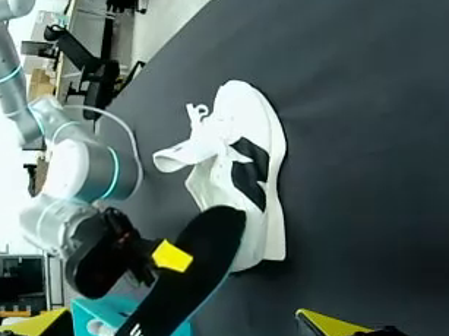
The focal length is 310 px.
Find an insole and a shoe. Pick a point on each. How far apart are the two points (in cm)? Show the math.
Insole: pixel (211, 235), depth ≈ 35.9 cm
Shoe: pixel (234, 148), depth ≈ 41.5 cm
Difference across the image ≈ 11.9 cm
Depth difference = 41.5 − 35.9 = 5.6 cm
Total distance = √(difference across the image² + depth difference²) = √(11.9² + 5.6²) = 13.2 cm
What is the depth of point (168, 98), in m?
0.72
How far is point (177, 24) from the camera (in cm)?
230.5
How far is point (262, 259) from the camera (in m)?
0.45
